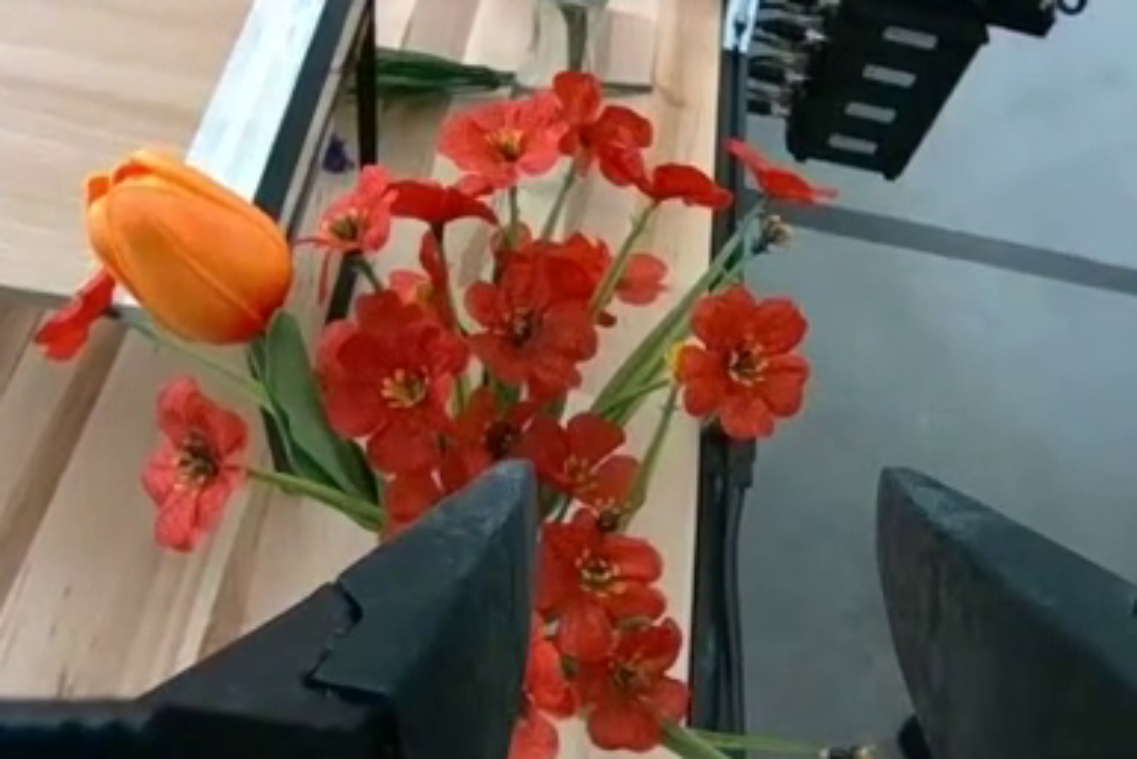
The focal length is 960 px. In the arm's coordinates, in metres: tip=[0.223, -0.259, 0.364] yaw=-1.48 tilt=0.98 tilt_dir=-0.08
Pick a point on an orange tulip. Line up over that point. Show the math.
Orange tulip: at (196, 252)
Going straight down, the gripper lands at: (550, 746)
Gap right in the picture ~ -0.085 m
Gap up in the picture ~ 0.079 m
Picture right, in the arm's axes = (cos(yaw), sin(yaw)) = (cos(-1.48), sin(-1.48)) = (0.091, -0.996)
Picture up, in the arm's axes = (-sin(yaw), cos(yaw)) = (0.996, 0.091)
Move = gap right * picture right + gap up * picture up = -0.085 * (0.091, -0.996) + 0.079 * (0.996, 0.091) = (0.071, 0.092) m
Goal = tip + move = (0.223, -0.259) + (0.071, 0.092) = (0.294, -0.167) m
Distance to move = sqrt(0.071**2 + 0.092**2) = 0.116 m
Already lined up (within 0.02 m)? 0.116 >= 0.02, so no
